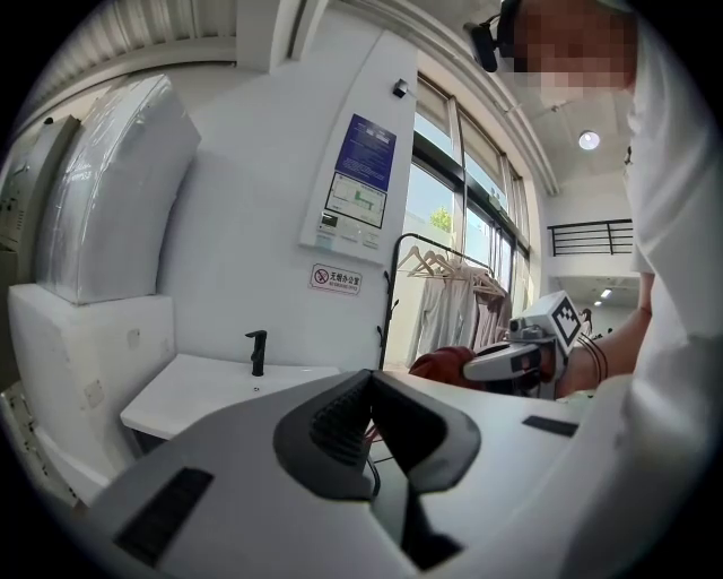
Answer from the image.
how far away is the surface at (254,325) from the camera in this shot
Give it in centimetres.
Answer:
64.4 cm
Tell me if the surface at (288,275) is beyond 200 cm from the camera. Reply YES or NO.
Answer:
NO
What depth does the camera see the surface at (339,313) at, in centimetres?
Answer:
81.0 cm
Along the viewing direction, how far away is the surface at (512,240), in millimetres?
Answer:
2328 mm
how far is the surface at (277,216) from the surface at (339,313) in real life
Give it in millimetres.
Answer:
529 mm
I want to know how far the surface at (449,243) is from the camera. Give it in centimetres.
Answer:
163.8 cm
